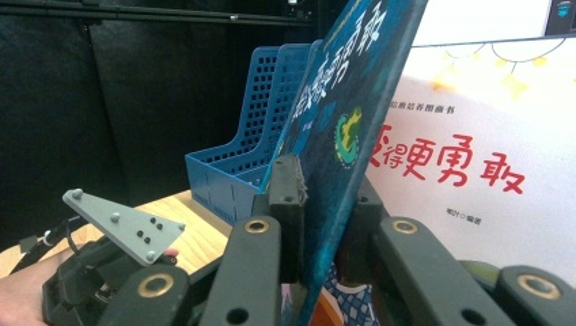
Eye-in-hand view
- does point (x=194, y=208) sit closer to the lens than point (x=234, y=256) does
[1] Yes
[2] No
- [2] No
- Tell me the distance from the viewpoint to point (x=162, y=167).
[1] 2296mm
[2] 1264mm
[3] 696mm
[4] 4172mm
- [2] 1264mm
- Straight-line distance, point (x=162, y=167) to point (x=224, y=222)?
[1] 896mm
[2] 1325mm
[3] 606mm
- [1] 896mm
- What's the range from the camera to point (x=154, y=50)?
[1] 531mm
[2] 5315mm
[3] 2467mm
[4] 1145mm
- [4] 1145mm
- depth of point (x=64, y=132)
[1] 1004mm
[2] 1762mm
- [1] 1004mm
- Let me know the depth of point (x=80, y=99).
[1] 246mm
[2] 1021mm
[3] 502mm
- [2] 1021mm
